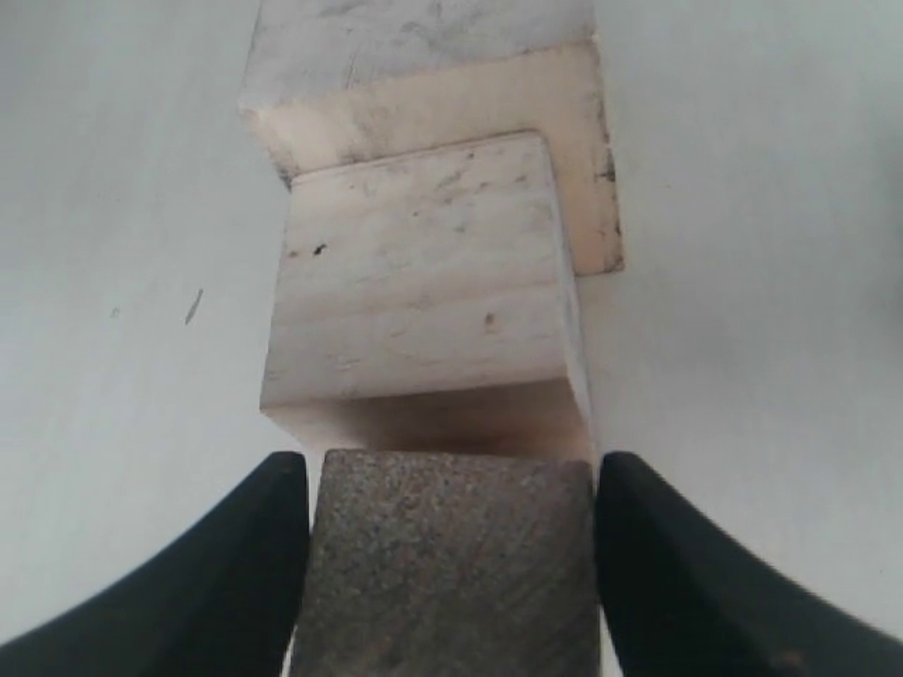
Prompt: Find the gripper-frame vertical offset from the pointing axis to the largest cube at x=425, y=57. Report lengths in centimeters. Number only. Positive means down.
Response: -7.2

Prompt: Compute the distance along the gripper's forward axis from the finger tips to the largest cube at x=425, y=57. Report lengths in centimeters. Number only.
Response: 4.3

